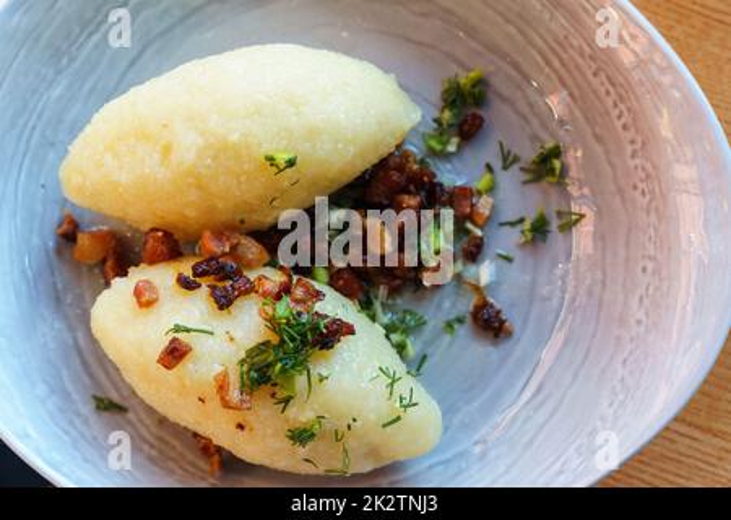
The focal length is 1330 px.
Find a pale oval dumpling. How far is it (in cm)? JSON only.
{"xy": [229, 138], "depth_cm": 39.8}
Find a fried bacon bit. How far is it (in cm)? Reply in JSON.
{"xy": [491, 317], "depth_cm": 43.4}
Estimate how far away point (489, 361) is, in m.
0.436
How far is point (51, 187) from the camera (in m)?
0.441
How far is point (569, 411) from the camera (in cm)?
42.9
